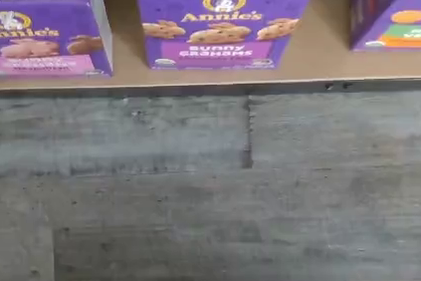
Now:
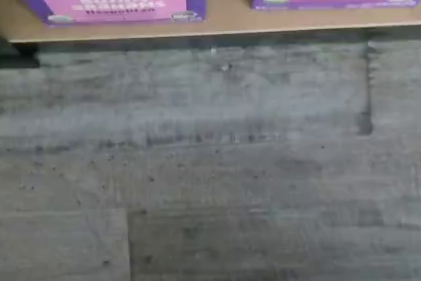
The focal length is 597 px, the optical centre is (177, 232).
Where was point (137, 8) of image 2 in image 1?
[54, 66]
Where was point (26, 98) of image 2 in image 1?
out of view
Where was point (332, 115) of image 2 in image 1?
[221, 152]
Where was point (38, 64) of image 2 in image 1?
out of view
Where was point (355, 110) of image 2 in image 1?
[239, 148]
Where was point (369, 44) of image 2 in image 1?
[249, 97]
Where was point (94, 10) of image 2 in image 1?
[20, 67]
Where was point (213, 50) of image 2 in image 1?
[125, 99]
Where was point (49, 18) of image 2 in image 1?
out of view
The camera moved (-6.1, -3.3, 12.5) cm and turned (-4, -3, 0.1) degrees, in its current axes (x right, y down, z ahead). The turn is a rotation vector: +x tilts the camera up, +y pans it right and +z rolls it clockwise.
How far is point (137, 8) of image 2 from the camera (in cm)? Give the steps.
Same point in image 1: (54, 66)
Lens distortion: small
Corrected for the turn = (54, 66) rotated by (4, 3, -0.1) degrees = (84, 22)
Disparity in x = 84 − 137 = -53 px
Pixels from centre = 84 − 177 = -93 px
Depth = (focal length × move right − pixels from centre × move ahead) ÷ disparity = (597 × (-6.1) − (-93) × 12.5) ÷ (-53) = (-3641.7 − (-1162.5)) ÷ (-53) = -2479.2 ÷ (-53) = 46.8 cm
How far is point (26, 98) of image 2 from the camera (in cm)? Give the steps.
Same point in image 1: out of view, so can't triangulate
Estimated depth ≈ 59.8 cm
